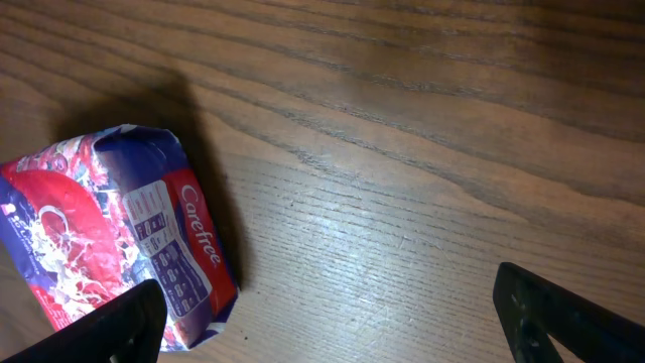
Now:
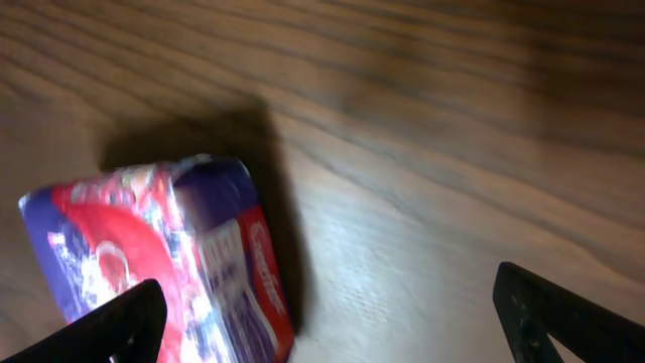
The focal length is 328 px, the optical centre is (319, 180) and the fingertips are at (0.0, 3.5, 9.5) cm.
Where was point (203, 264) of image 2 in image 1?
[129, 217]
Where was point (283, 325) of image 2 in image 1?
[219, 273]
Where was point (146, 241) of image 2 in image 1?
[80, 200]
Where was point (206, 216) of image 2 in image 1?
[130, 175]
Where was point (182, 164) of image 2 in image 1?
[106, 132]
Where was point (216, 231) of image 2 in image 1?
[141, 189]
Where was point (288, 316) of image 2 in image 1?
[225, 267]
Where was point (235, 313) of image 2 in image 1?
[164, 259]
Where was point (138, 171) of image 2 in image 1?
[70, 141]
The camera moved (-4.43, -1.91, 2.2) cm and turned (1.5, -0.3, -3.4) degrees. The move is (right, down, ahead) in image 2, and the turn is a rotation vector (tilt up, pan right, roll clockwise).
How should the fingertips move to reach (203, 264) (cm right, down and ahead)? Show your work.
Same point in image 1: (129, 217)
Lens distortion: small
Without the rotation = (129, 217) rotated by (-1.5, 0.3, 3.4) degrees = (129, 214)
Shift in x = 129 - 203 = -74 px
Pixels from centre = 129 - 319 = -190 px
Depth = (focal length · move right - pixels from centre · move ahead) / shift = (328 · (-4.43) - (-190) · 2.2) / (-74) = (-1453.04 - (-418)) / (-74) = -1035.04 / (-74) = 14.0 cm
Right of the camera = (x - centre x) · depth / focal length = (203 - 319) · 14.0 / 328 = -5.0 cm
Down from the camera = (y - centre y) · depth / focal length = (264 - 180) · 14.0 / 328 = 3.6 cm
Offset = (right, down, depth) - fingertips = (-5.0, 3.6, 14.0) - (0.0, 3.5, 9.5) = (-5.0, 0.1, 4.5) cm
Between the fingers? no
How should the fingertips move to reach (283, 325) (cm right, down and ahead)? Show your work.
Same point in image 1: (219, 273)
Lens distortion: small
Without the rotation = (219, 273) rotated by (-1.5, 0.3, 3.4) degrees = (215, 276)
Shift in x = 215 - 283 = -68 px
Pixels from centre = 215 - 319 = -104 px
Depth = (focal length · move right - pixels from centre · move ahead) / shift = (328 · (-4.43) - (-104) · 2.2) / (-68) = (-1453.04 - (-228.8)) / (-68) = -1224.24 / (-68) = 18.0 cm
Right of the camera = (x - centre x) · depth / focal length = (283 - 319) · 18.0 / 328 = -2.0 cm
Down from the camera = (y - centre y) · depth / focal length = (325 - 180) · 18.0 / 328 = 8.0 cm
Offset = (right, down, depth) - fingertips = (-2.0, 8.0, 18.0) - (0.0, 3.5, 9.5) = (-2.0, 4.5, 8.5) cm
Between the fingers? no
